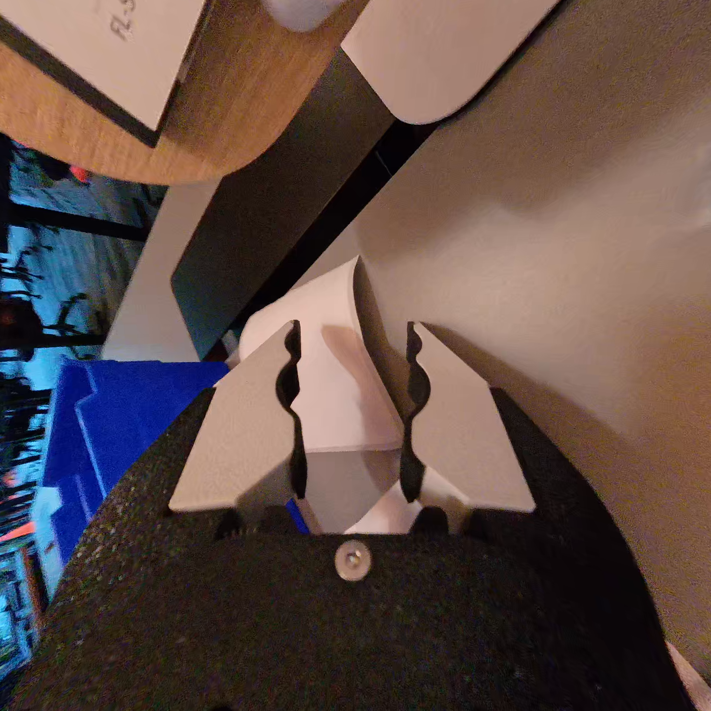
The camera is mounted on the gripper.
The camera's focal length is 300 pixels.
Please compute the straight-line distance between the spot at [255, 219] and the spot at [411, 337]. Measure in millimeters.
159 millimeters
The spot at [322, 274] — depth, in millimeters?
184 millimeters
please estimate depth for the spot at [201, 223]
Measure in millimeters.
258 millimeters
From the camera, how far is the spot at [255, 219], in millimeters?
216 millimeters
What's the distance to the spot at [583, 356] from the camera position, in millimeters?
113 millimeters
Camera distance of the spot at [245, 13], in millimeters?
58 millimeters
